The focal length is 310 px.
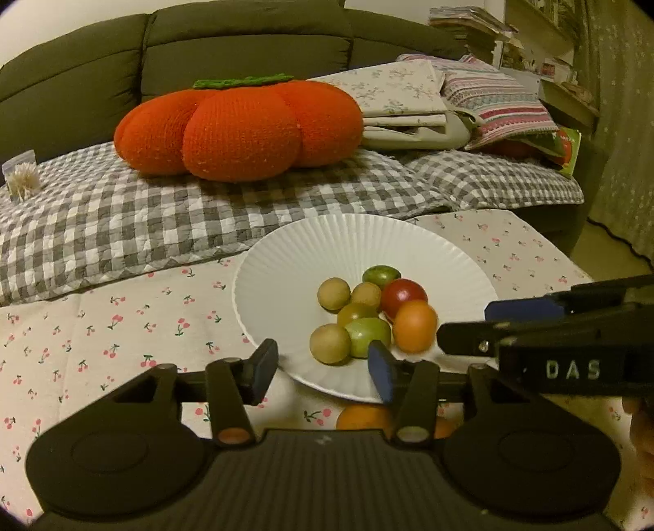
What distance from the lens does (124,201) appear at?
0.936ft

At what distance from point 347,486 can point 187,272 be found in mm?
282

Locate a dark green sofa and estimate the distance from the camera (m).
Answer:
(245,45), 0.620 m

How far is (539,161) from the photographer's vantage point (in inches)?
25.07

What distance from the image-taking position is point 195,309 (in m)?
0.247

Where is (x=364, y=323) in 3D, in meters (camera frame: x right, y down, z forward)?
(0.028, 0.032, 0.201)

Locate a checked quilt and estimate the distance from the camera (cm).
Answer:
(164, 221), 28.7 cm

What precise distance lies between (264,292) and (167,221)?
0.485 feet

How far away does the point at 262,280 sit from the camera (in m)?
0.240

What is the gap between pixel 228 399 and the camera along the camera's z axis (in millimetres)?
77

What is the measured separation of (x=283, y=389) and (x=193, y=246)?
177 mm

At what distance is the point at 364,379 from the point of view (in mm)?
177

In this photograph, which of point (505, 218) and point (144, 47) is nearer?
point (505, 218)

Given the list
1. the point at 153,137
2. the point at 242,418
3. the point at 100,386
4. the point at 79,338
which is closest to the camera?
the point at 242,418

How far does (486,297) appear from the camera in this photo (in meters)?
0.230

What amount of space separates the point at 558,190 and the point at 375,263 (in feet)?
1.997

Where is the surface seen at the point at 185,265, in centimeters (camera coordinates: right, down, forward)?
(-14.0, -1.0, 29.0)

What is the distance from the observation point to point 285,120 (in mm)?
298
